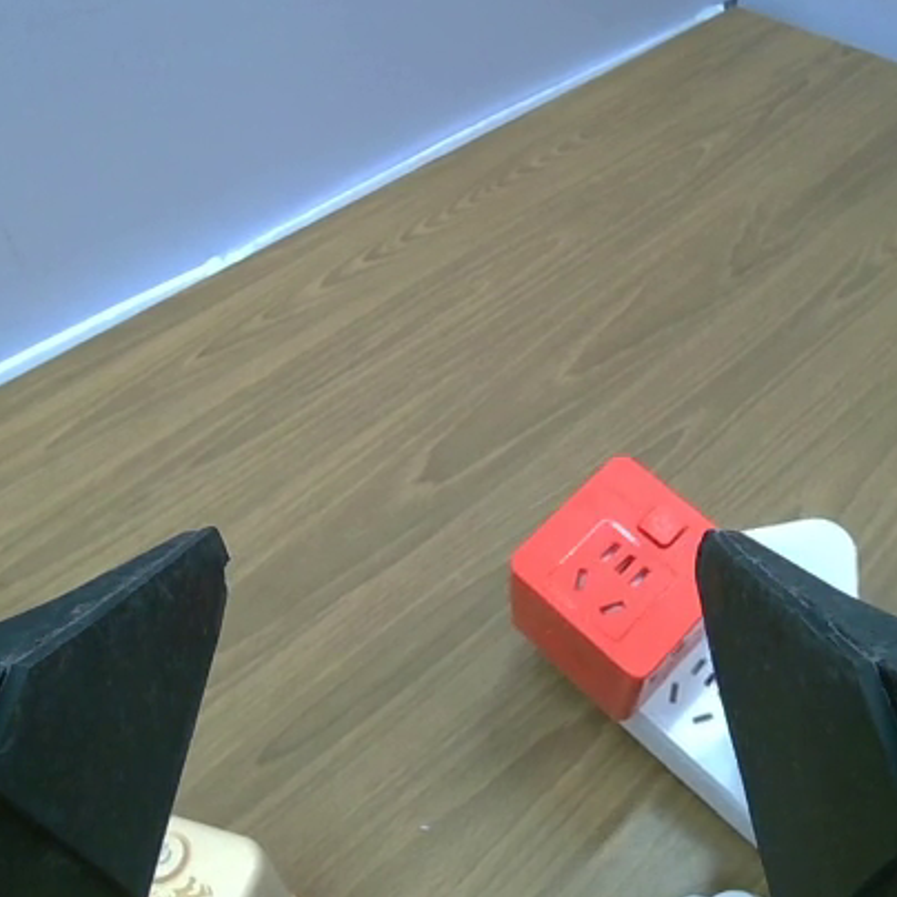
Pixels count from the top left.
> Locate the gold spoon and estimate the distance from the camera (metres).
I can't tell, because I don't see any gold spoon.
